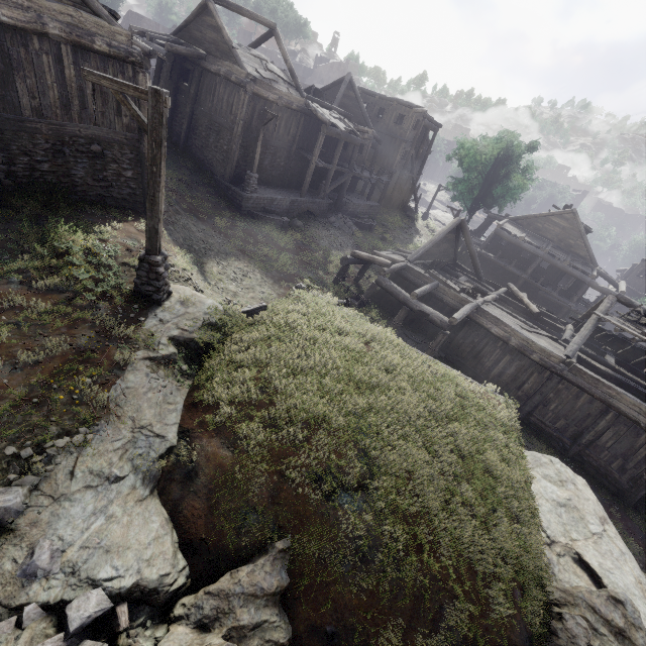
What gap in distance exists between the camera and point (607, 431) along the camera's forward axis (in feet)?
45.8

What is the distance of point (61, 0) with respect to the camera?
8.87 m

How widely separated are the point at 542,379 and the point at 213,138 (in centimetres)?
2351

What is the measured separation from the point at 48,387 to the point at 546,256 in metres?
34.0

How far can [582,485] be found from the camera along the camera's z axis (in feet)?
38.8

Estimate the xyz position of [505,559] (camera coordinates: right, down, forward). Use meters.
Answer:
(3.54, 4.60, 6.27)

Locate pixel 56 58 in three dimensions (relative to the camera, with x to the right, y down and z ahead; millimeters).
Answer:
(-7697, -7639, 9312)

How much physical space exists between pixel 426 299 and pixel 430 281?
103 centimetres

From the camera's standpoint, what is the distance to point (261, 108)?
18.3m

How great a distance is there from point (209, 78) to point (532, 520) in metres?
26.5

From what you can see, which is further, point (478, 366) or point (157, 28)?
point (157, 28)

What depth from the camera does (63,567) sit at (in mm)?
4074

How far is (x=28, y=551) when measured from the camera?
409 cm

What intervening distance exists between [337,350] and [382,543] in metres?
4.22

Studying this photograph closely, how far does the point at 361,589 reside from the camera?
530 centimetres

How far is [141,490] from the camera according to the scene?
5.30 metres

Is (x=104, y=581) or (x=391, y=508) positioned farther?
(x=391, y=508)

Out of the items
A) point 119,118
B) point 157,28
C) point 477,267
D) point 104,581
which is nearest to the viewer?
point 104,581

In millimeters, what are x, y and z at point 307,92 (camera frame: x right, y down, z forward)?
(-1399, -20630, 28891)

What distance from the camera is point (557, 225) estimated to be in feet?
96.0

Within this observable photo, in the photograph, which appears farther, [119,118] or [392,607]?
[119,118]

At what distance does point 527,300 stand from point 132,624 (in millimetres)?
24060

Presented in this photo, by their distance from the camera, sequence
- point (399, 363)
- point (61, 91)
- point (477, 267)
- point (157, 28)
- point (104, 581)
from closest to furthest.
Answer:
point (104, 581)
point (399, 363)
point (61, 91)
point (477, 267)
point (157, 28)
